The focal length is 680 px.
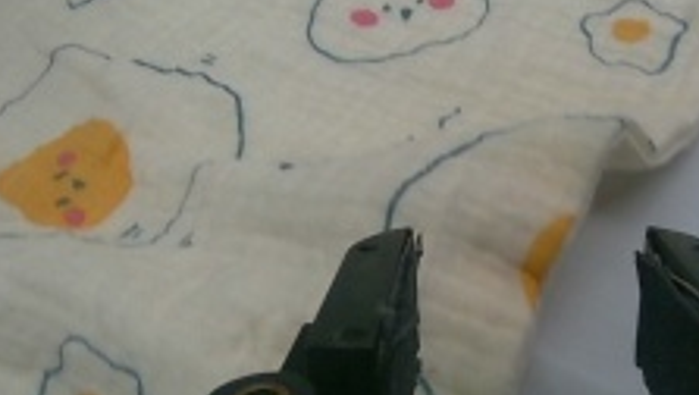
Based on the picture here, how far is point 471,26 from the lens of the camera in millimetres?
193

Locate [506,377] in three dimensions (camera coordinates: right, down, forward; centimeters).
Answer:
(2.7, 3.2, 11.5)

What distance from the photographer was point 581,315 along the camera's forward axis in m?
0.136

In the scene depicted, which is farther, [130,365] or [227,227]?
[227,227]

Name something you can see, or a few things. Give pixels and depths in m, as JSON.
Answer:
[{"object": "cloth", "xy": [202, 152], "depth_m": 0.188}]

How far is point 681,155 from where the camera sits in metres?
0.152

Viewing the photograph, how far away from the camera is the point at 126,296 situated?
153 mm

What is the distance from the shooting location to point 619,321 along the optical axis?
13.3 centimetres

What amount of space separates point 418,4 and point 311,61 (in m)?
0.036

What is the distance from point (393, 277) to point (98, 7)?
183 mm

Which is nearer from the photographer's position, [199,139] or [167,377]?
[167,377]

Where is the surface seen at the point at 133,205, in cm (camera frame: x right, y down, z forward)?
(-5.3, 0.2, 18.2)

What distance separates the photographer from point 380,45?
197 millimetres

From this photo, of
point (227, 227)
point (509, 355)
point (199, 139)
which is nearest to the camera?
point (509, 355)

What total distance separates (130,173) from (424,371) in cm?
10.4

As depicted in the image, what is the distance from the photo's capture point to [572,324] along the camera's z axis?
13.5cm

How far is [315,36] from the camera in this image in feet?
0.674

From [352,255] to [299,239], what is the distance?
58mm
